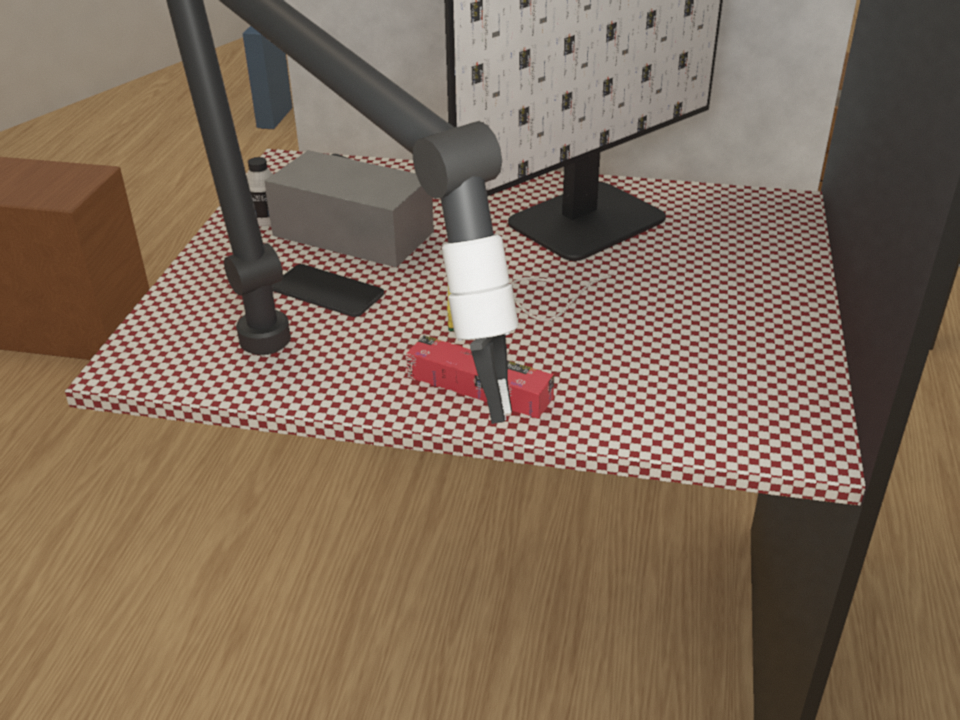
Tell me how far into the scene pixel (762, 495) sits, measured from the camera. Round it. 7 ft.
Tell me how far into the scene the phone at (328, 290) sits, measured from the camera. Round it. 5 ft.
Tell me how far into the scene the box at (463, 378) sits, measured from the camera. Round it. 4 ft.
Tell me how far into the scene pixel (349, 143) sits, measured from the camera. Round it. 7 ft.
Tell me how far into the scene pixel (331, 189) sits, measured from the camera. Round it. 5 ft.
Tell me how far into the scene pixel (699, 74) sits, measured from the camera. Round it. 5 ft.
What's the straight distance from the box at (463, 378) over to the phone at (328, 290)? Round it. 1 ft.
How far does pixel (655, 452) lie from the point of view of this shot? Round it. 4 ft.
